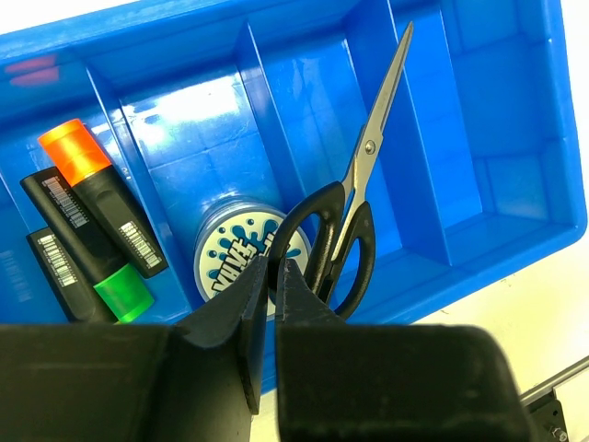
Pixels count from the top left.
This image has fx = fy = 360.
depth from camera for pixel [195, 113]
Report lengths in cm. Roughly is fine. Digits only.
24
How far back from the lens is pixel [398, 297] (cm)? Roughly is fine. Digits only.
22
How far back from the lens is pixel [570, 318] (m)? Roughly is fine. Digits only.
0.36
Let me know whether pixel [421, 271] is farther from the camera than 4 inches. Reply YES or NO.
YES
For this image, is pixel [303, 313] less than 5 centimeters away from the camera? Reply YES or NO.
NO
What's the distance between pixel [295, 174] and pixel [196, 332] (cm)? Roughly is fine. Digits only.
14
